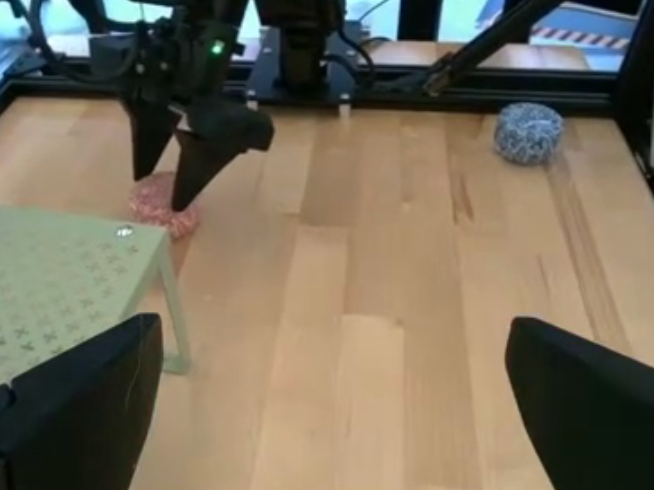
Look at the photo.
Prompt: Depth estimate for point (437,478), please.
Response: 14.7 in

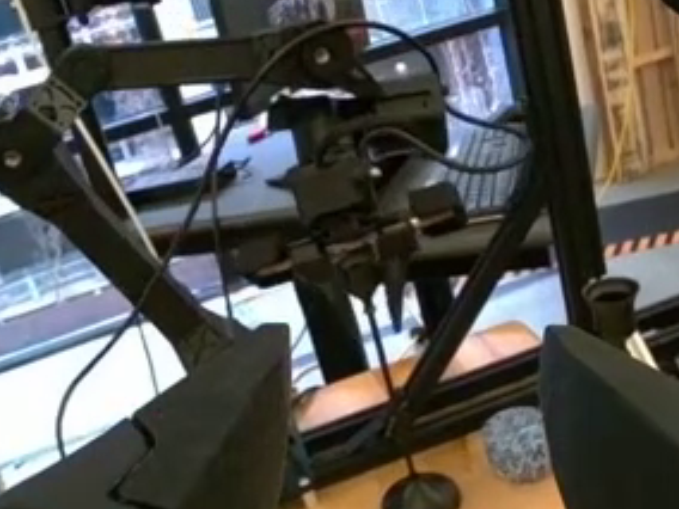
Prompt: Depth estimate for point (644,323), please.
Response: 32.4 in

